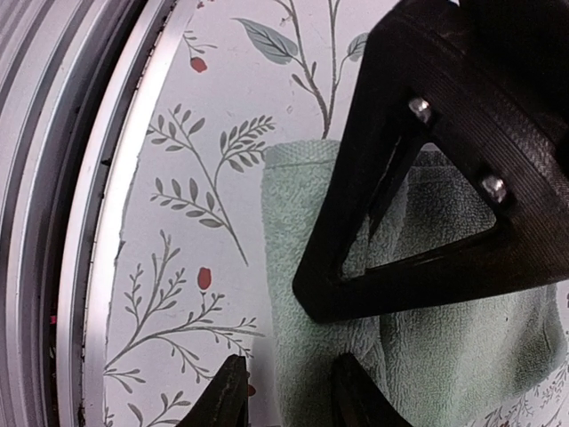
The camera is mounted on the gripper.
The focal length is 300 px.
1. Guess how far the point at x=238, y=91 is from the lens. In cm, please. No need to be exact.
About 12 centimeters
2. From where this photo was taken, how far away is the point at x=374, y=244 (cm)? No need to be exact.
About 10 centimeters
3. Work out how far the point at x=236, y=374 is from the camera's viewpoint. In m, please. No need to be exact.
About 0.08 meters
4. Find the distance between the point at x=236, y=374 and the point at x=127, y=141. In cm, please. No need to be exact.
About 10 centimeters
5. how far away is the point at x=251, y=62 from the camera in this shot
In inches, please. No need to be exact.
About 5 inches
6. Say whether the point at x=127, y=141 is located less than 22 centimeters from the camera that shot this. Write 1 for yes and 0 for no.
1
